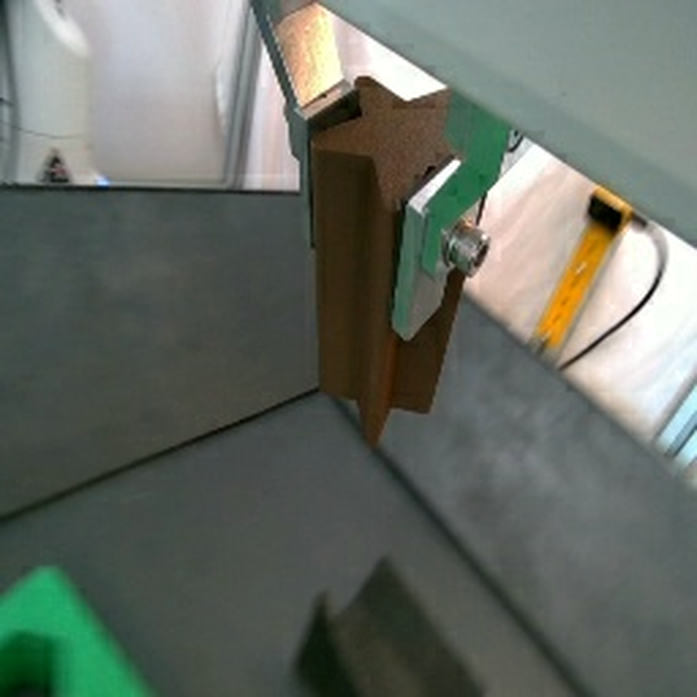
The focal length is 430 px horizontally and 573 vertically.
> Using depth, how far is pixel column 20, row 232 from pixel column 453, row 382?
roughly 19.0 inches
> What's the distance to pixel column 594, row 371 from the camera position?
roughly 23.1 inches
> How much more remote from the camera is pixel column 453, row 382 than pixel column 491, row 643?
roughly 5.5 inches
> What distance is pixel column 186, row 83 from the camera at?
roughly 36.8 inches
